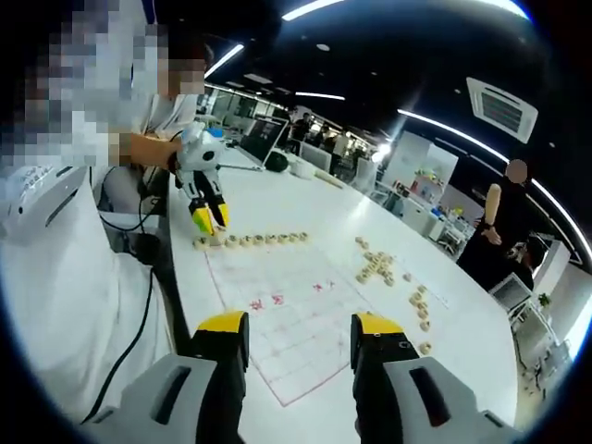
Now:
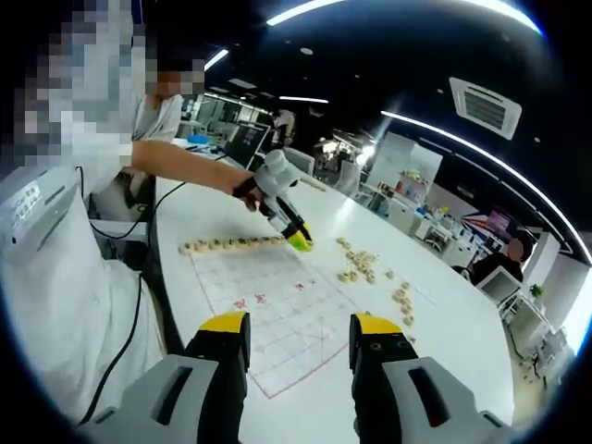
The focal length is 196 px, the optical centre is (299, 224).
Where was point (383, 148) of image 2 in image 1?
[399, 147]
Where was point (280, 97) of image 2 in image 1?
[296, 93]
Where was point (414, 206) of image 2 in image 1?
[429, 207]
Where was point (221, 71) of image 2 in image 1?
[236, 66]
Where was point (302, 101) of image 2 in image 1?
[318, 97]
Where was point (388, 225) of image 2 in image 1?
[403, 224]
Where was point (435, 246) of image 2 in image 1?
[447, 248]
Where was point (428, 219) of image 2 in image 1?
[443, 221]
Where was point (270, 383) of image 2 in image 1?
[285, 390]
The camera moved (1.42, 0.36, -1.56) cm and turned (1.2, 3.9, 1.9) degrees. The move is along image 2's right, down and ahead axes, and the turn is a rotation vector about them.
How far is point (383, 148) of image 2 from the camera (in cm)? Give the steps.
Match in image 1: (399, 147)
Lens distortion: too large to triangulate
Estimated depth ≈ 461.6 cm
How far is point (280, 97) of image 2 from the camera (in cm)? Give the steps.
Match in image 1: (296, 93)
Lens distortion: too large to triangulate
Estimated depth ≈ 474.1 cm
